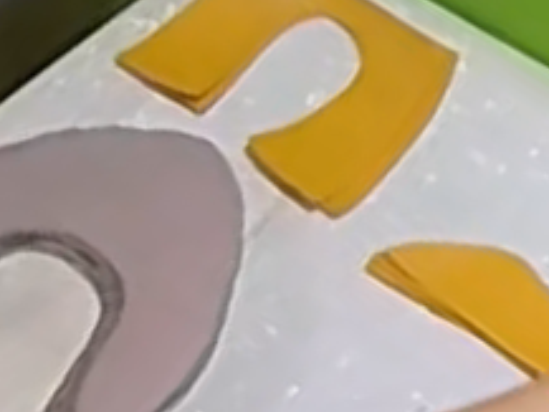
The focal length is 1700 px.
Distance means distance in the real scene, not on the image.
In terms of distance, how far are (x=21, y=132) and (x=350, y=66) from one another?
0.573ft

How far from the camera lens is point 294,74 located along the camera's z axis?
0.894m

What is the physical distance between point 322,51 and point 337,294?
0.492 ft

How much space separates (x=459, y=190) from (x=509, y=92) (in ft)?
0.221

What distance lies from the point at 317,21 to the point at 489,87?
0.099 m

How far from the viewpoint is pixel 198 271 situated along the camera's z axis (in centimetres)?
81.8

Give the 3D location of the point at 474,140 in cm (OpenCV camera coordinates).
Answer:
(10.2, -3.3, 86.3)

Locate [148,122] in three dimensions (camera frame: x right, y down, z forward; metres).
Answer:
(-0.064, -0.042, 0.864)

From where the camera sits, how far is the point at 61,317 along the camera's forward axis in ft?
2.619

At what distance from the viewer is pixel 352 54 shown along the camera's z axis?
89.9 centimetres

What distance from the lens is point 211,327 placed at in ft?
2.636

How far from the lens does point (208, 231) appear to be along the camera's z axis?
83.1 cm

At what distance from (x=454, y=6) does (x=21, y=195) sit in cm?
27.1

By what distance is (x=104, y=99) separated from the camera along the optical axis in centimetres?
88.1

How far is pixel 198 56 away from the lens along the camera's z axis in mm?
903

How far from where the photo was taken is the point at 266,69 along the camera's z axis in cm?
89.5

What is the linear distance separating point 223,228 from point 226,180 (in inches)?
1.12

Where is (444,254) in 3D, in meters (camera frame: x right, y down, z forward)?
(0.082, 0.023, 0.818)
